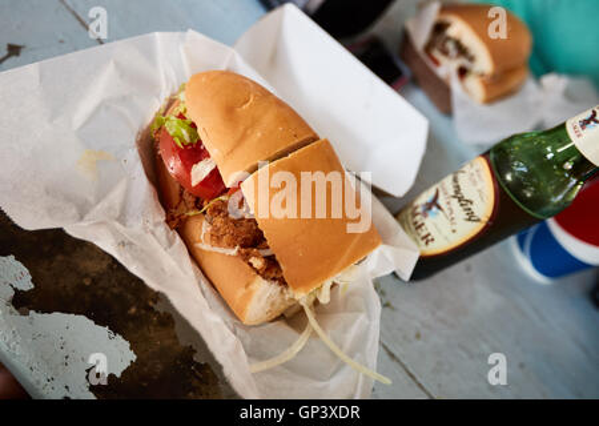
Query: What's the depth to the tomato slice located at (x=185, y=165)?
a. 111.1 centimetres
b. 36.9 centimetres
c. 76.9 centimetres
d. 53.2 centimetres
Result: b
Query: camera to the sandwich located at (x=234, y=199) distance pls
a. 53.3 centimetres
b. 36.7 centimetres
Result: b
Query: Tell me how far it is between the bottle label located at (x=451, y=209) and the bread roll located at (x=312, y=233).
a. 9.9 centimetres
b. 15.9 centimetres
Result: a
